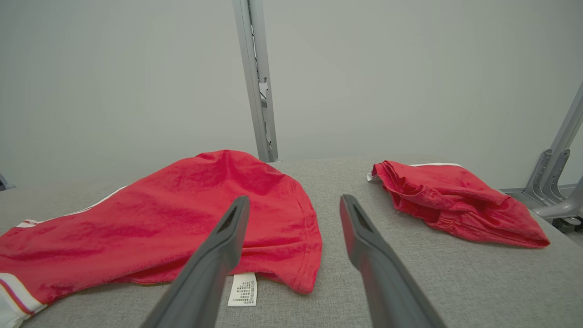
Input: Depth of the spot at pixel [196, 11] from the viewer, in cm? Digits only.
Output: 57.2
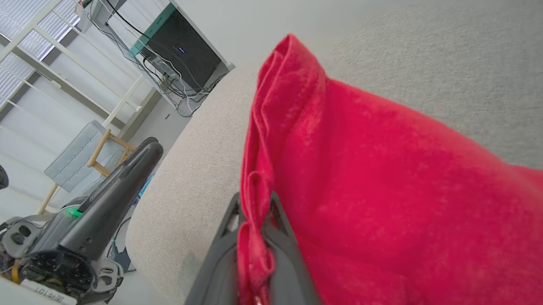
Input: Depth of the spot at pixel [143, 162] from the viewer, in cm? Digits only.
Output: 16.0
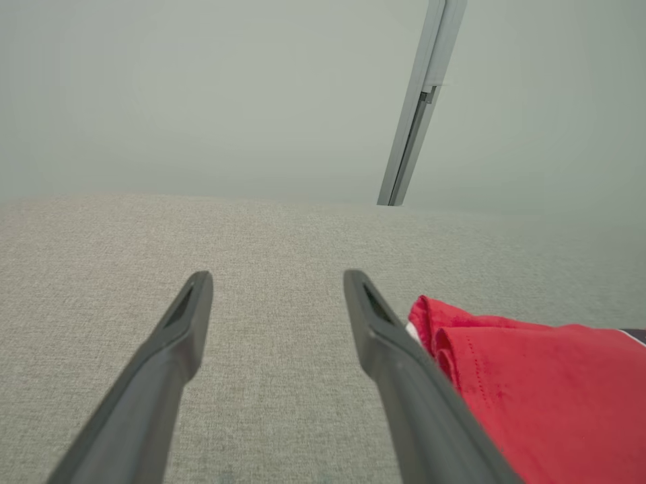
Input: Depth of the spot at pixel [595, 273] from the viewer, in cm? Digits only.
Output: 37.7
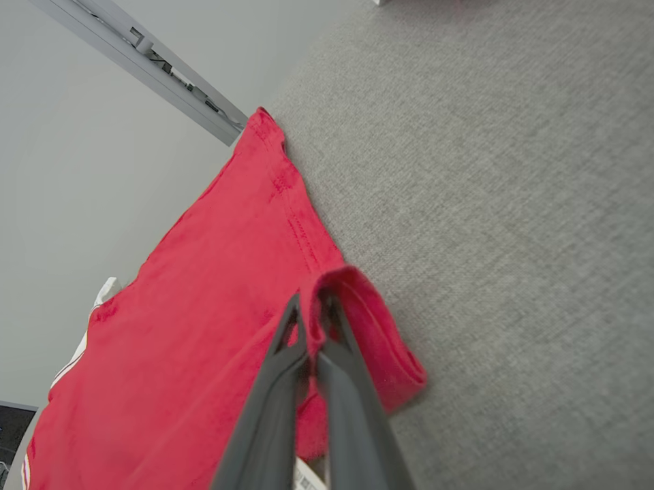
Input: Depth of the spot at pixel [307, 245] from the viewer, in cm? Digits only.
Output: 15.7
